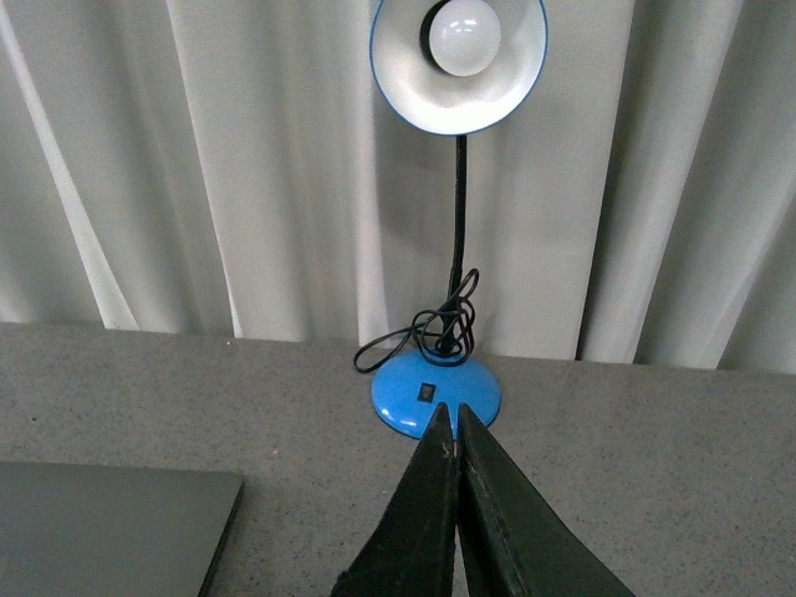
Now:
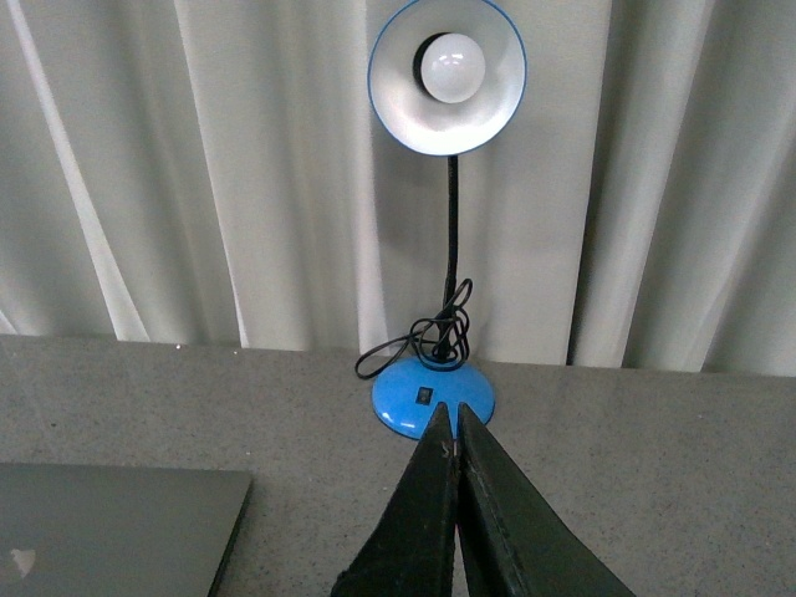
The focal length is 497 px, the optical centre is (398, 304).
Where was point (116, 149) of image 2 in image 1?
[98, 125]
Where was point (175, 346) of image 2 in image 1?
[166, 335]
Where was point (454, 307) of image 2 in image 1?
[459, 299]
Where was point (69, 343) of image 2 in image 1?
[53, 331]
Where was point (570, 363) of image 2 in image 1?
[579, 358]
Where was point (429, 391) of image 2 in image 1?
[432, 387]
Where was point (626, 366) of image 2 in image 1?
[638, 362]
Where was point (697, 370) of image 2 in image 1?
[712, 367]
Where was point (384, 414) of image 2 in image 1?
[384, 411]
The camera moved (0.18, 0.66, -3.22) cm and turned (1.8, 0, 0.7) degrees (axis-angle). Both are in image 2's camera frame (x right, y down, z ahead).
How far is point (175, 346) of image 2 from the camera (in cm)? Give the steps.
In image 1: (166, 335)
Lens distortion: small
Without the rotation = (166, 335) rotated by (-1.8, 0, -0.7) degrees = (166, 354)
Disparity in x = 166 - 175 = -9 px, too small to triangulate
Depth by eye ≈ 64.8 cm
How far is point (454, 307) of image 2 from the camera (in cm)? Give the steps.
In image 1: (459, 299)
Lens distortion: small
Without the rotation = (459, 299) rotated by (-1.8, 0, -0.7) degrees = (459, 314)
Disparity in y = 314 - 307 = 7 px, too small to triangulate
Depth by eye ≈ 55.7 cm
